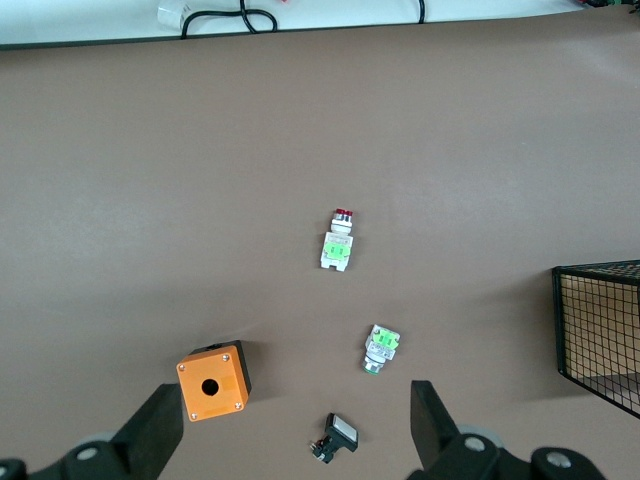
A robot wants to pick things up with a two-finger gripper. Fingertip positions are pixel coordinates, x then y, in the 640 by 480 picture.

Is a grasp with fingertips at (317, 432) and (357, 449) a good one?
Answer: Yes

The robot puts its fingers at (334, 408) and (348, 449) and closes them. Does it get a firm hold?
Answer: Yes

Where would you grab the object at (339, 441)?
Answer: [[315, 415], [364, 446]]

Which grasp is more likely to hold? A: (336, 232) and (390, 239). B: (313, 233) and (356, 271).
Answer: B

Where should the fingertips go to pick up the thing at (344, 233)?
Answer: [[318, 236], [357, 244]]

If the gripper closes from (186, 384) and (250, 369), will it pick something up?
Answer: Yes

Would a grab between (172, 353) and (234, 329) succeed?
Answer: No

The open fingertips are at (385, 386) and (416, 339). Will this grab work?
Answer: No

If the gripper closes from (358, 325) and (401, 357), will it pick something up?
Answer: Yes

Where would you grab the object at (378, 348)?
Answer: [[357, 340], [395, 356]]

